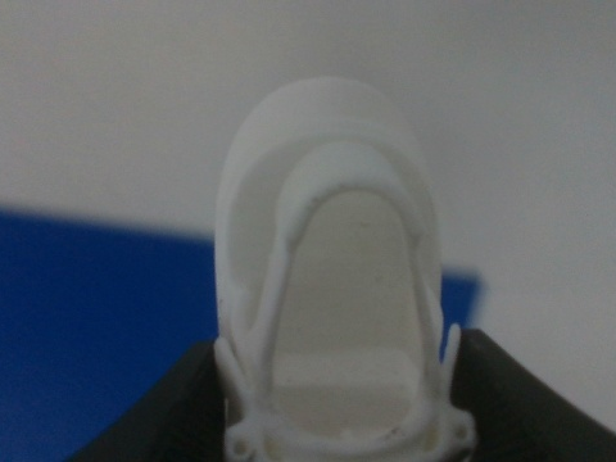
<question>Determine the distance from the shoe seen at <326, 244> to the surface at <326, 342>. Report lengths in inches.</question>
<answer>Close to 1.0 inches.</answer>
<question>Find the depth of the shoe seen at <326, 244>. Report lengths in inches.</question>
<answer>Estimated at 5.8 inches.</answer>
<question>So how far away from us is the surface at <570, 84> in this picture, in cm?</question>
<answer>Estimated at 20.6 centimetres.</answer>
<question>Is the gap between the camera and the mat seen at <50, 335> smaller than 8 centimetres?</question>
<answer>no</answer>
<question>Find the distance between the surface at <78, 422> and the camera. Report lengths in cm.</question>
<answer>The camera is 20.7 centimetres from the surface at <78, 422>.</answer>
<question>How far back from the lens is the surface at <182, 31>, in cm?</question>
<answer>About 19.0 centimetres.</answer>
